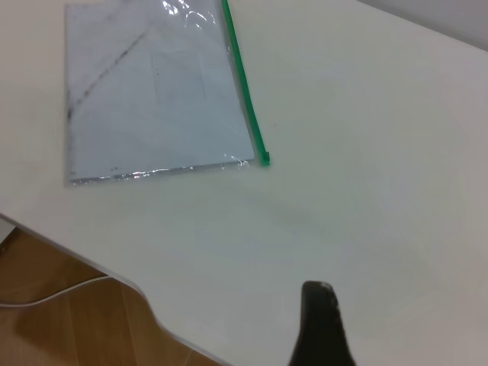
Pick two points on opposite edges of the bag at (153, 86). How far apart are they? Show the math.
True size ≈ 23.5 cm
Endpoints: (66, 94), (246, 79)
Size in the image = √((246 − 66)² + (94 − 79)²) = 181 px
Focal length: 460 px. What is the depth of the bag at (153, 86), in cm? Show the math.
Depth = focal length × true size ÷ size in the image = 460 × 23.5 ÷ 181 = 59.7 cm
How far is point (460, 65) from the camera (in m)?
0.692
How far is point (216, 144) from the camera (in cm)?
57.4
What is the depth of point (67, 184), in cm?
52.6
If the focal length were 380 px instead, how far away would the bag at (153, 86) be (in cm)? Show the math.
Depth = focal length × true size ÷ size in the image = 380 × 23.5 ÷ 181 = 49.3 cm
